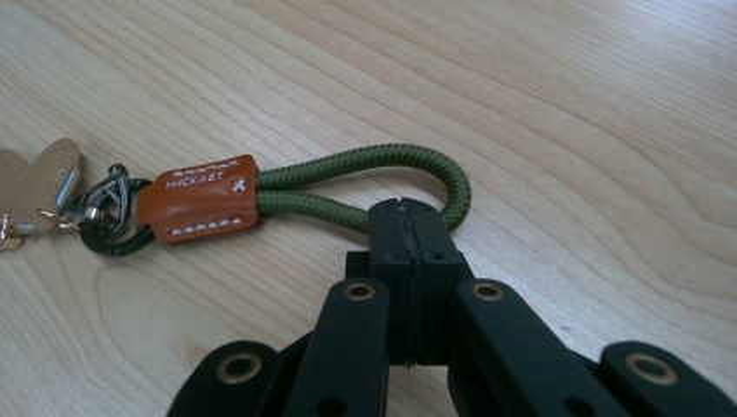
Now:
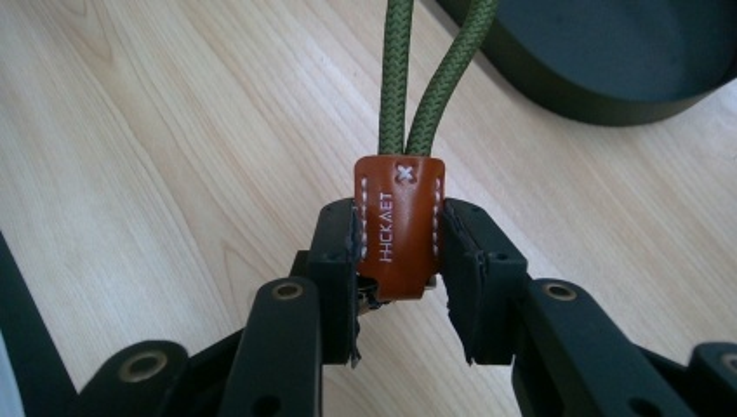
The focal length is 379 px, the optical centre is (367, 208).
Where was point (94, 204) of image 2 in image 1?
out of view
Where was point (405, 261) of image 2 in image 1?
moved
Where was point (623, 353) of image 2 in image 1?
on the gripper
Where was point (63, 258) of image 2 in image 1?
out of view
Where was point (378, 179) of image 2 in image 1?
moved
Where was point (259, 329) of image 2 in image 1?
on the gripper
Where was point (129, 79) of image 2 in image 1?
out of view
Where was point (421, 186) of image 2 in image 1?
moved
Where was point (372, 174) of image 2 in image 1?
moved
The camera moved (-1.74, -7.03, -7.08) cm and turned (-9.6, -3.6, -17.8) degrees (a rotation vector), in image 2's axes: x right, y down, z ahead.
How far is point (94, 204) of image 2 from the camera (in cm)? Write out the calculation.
In image 1: out of view, so can't triangulate
Estimated depth ≈ 21.2 cm
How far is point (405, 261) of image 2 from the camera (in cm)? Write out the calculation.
In image 1: it moved, so can't triangulate
Estimated depth ≈ 9.8 cm
